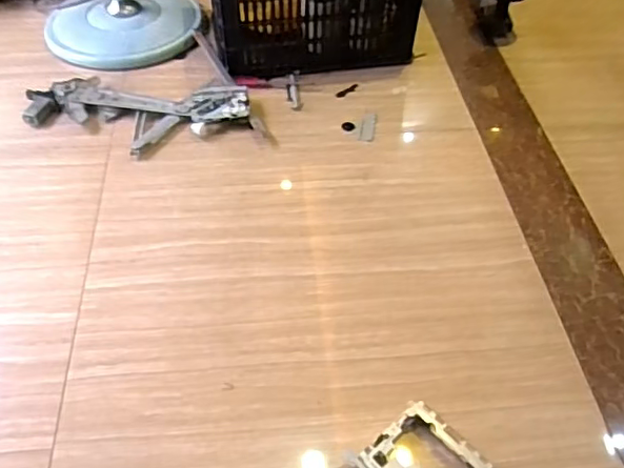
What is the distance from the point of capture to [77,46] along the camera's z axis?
1534 mm

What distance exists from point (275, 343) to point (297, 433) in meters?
0.156

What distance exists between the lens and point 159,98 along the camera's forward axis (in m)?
1.381

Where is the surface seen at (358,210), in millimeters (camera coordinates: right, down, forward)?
(90, -45, 1158)

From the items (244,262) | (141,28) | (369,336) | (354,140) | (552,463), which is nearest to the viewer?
(552,463)

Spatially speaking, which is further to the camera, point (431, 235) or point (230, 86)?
point (230, 86)

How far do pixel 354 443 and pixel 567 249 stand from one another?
1.816ft

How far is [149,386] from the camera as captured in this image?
90.8cm

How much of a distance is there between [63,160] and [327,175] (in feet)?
1.843

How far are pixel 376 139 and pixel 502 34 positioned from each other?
1.849 feet

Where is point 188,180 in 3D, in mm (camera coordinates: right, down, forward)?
(-251, -109, 1216)

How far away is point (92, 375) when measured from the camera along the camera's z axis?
0.920 metres

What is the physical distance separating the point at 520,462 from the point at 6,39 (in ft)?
5.312

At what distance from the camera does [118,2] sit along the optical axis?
157.4 cm

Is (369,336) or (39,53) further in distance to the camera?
(39,53)

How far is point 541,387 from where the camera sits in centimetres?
91.9

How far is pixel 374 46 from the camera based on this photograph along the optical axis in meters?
1.452

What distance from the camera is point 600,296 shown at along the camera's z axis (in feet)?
3.399

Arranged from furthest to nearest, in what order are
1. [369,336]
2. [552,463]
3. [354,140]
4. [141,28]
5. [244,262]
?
[141,28] > [354,140] > [244,262] > [369,336] > [552,463]

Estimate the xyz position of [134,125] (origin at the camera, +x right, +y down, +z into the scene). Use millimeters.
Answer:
(-394, -239, 1326)

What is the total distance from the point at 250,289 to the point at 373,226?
0.268 m

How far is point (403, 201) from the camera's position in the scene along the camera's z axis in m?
1.175

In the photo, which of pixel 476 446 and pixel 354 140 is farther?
pixel 354 140
